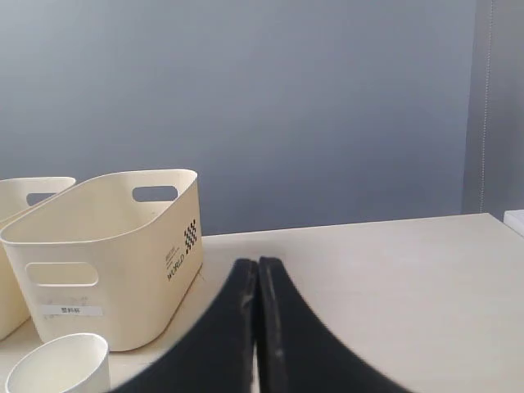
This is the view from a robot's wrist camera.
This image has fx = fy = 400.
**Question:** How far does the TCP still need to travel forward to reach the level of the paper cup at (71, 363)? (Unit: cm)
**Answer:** 17.6 cm

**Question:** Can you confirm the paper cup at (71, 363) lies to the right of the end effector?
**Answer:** No

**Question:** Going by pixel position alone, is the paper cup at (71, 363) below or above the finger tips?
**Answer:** Below

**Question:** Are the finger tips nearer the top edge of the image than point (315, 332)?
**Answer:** Yes

